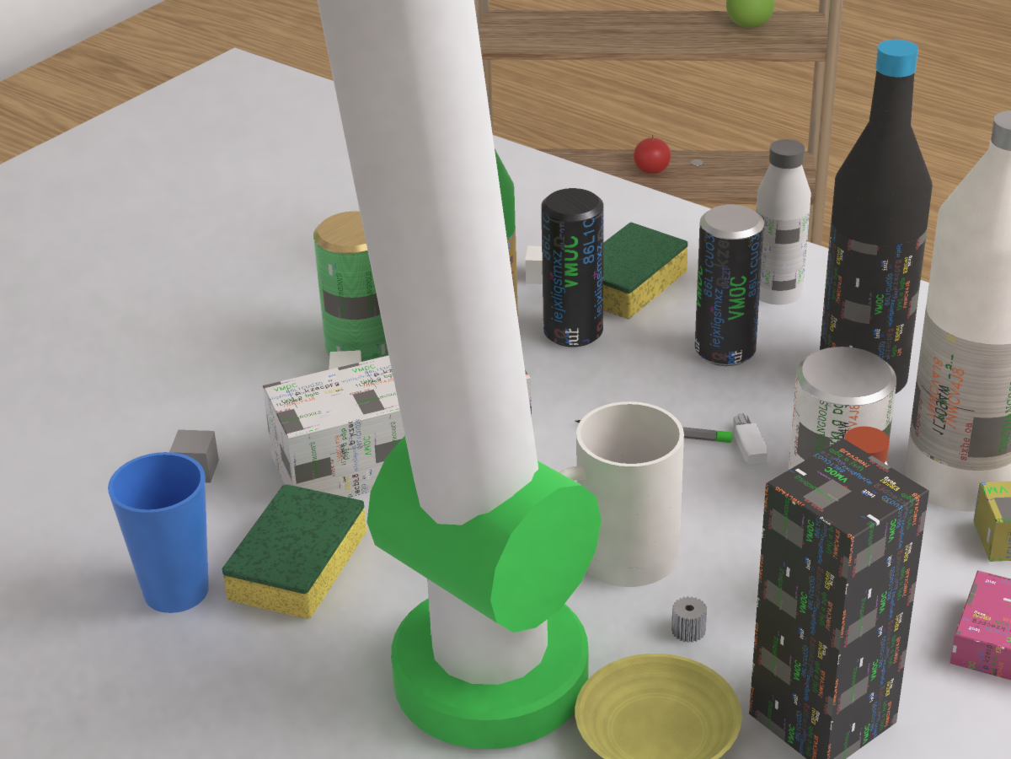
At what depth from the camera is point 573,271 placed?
1510 millimetres

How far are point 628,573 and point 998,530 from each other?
0.27 meters

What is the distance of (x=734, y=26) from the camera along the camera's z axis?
9.795 ft

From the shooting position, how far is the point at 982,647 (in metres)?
1.21

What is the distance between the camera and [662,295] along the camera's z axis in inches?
63.95

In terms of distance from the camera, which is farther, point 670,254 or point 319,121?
point 319,121

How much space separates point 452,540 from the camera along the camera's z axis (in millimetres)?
1096

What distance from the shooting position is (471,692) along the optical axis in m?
1.17

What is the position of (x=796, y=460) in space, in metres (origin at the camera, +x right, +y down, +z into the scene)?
(0.223, 0.062, 1.361)

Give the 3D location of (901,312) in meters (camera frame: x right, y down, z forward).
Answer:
(0.321, -0.054, 1.439)

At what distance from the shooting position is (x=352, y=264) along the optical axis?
1480 mm

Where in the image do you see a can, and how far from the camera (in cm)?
(728,284), 147.7 cm

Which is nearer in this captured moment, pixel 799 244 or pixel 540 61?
pixel 799 244

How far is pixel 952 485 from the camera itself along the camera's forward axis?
53.27 inches

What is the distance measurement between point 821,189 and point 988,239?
5.951 ft

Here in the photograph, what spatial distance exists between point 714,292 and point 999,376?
278 millimetres

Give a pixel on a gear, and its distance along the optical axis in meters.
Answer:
[689, 619], 1.242 meters

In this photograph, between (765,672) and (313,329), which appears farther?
(313,329)

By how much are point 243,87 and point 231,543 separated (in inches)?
31.25
